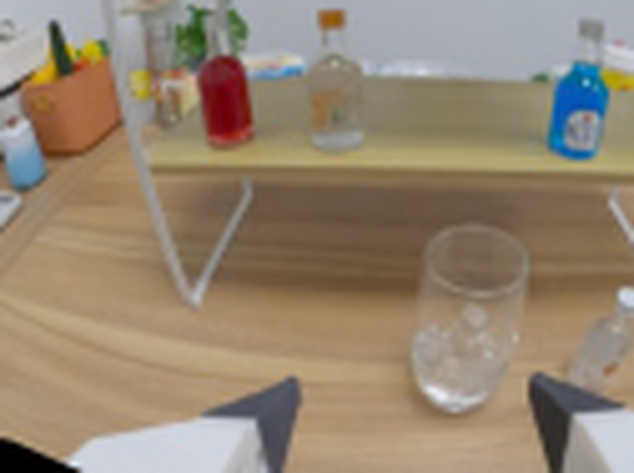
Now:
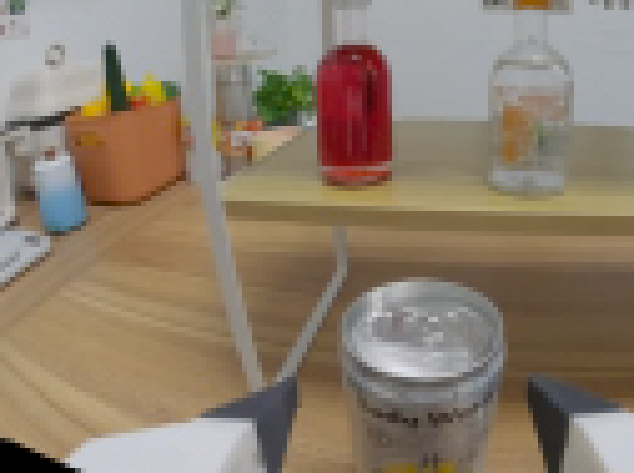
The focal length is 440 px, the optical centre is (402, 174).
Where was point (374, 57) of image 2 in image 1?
[232, 65]
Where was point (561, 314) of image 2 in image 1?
[413, 227]
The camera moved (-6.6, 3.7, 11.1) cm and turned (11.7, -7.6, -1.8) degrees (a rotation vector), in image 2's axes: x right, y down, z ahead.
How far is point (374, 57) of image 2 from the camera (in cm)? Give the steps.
Match in image 1: (232, 65)
Lens distortion: too large to triangulate
Depth by eye ~ 20.4 cm
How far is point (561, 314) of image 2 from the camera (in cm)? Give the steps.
Match in image 1: (413, 227)
Lens distortion: too large to triangulate
Depth by eye ~ 35.7 cm
